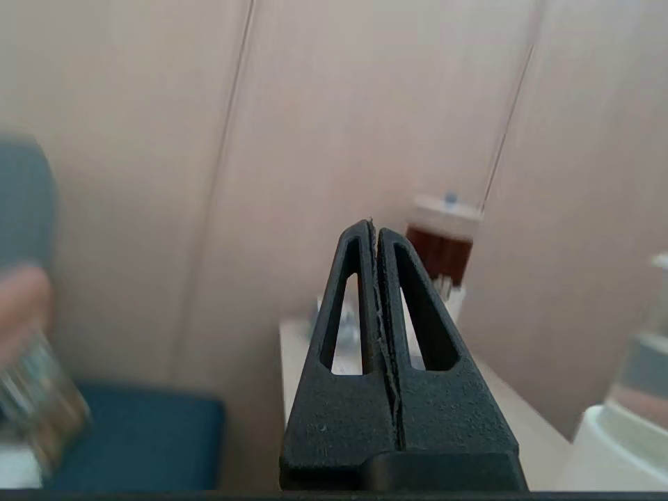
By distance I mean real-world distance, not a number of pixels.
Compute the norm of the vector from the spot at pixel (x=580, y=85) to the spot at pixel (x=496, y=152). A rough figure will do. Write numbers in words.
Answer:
one foot
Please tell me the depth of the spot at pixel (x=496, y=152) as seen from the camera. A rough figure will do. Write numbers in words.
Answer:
five feet
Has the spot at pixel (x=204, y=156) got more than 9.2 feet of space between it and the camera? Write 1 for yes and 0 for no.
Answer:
0
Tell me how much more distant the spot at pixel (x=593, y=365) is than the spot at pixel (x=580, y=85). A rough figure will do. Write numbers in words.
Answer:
one foot
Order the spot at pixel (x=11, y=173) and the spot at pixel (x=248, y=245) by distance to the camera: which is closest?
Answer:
the spot at pixel (x=11, y=173)
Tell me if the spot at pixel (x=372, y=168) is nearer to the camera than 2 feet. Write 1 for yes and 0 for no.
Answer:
0
